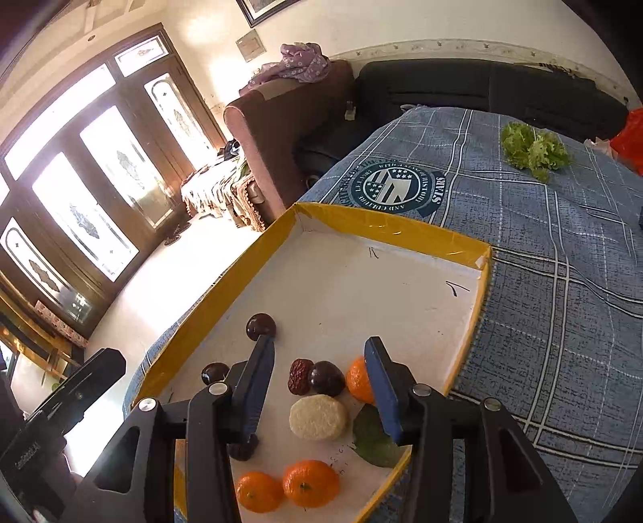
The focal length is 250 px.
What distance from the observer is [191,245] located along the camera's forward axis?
2103 mm

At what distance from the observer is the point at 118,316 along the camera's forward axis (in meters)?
1.95

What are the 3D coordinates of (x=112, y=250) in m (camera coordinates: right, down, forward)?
(-2.378, -0.320, 2.102)

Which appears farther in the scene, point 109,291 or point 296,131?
point 109,291

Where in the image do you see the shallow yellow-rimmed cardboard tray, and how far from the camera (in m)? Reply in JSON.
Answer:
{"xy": [471, 249], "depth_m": 0.181}

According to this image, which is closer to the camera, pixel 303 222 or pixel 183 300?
pixel 303 222

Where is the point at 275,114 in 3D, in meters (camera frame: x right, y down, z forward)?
(-0.219, -0.842, 1.056)

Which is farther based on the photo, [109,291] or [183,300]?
[109,291]

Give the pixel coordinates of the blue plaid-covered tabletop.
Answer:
[562, 282]

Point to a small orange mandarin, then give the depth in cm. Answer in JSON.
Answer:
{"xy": [359, 379], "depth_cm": 15.4}

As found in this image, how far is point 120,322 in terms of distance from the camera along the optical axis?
1.87 metres

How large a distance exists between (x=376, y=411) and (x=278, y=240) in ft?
0.71

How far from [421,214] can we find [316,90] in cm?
132.1

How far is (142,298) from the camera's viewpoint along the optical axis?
192.9 centimetres

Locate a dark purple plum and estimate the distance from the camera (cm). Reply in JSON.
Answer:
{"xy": [326, 377], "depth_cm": 16.6}

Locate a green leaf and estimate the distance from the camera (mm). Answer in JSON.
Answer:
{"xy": [374, 439], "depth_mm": 139}

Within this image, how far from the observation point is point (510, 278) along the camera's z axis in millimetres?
182

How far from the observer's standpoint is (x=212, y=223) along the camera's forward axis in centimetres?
217.9

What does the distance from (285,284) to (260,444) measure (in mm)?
163

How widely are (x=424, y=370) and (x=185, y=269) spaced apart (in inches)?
82.93

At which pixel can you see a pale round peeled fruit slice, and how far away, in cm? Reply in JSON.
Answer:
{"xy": [318, 416], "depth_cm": 14.3}

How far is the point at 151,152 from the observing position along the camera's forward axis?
2100mm

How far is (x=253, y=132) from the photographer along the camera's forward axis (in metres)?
1.04
